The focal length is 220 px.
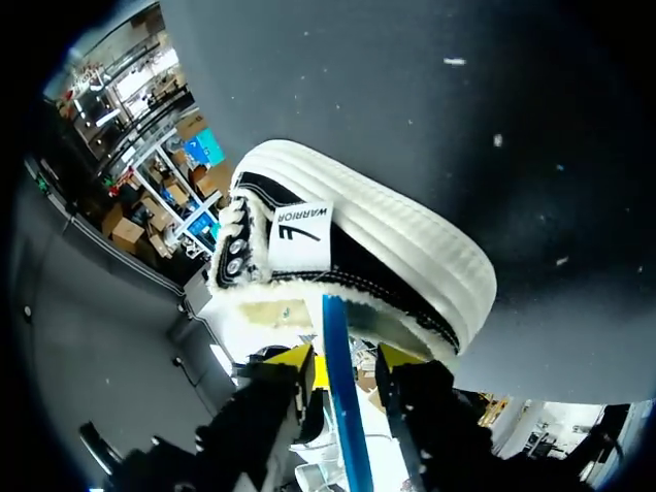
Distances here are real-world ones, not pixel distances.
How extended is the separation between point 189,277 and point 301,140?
483.9cm

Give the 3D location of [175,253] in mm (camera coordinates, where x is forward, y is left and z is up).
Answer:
(3293, 2816, -76)

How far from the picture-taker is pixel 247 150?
0.266 metres

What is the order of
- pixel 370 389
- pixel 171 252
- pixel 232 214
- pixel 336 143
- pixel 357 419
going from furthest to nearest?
pixel 171 252, pixel 370 389, pixel 232 214, pixel 336 143, pixel 357 419

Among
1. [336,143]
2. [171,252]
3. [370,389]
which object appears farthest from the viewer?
[171,252]

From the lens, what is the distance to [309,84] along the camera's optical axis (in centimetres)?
9.2

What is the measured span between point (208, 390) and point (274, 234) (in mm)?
4145

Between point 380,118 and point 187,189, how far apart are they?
299.3 centimetres

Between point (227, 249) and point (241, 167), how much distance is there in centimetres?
7.7

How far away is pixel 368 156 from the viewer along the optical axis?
104mm

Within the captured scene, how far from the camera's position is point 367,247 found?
0.345 feet

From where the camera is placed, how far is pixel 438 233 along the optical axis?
9.2 cm

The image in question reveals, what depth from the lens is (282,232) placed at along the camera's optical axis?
122mm

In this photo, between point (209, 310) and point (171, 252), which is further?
point (209, 310)

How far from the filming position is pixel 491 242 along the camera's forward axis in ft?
0.244

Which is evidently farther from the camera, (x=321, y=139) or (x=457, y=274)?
(x=321, y=139)

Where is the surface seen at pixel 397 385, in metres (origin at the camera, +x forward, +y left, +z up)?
(0.062, -0.024, -0.049)

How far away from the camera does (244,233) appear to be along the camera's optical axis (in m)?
0.139

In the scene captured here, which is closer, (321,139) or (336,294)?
(336,294)

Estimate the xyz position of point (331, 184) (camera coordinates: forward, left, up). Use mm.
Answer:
(127, -2, 37)

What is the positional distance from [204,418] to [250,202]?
12.737 feet

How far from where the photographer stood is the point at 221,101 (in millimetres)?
205

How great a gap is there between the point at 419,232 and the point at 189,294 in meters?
4.796
